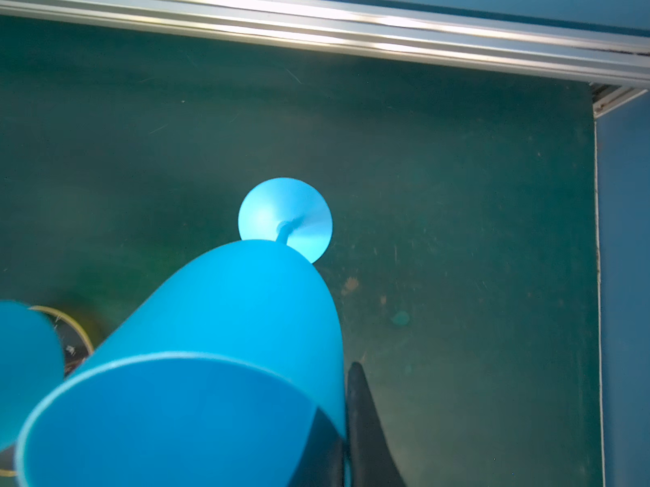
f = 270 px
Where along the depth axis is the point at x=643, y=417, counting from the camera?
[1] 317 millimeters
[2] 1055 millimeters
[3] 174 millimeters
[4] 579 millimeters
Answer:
1
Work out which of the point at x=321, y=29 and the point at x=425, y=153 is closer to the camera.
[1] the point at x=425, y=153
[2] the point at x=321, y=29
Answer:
2
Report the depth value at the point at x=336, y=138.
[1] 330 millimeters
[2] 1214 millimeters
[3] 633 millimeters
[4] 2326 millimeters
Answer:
1
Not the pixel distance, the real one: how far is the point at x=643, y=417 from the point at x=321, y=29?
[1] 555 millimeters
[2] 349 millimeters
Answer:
1
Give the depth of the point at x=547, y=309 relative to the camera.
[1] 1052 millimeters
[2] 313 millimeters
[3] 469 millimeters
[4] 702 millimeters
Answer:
2
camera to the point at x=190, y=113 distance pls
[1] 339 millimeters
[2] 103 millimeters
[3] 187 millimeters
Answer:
1
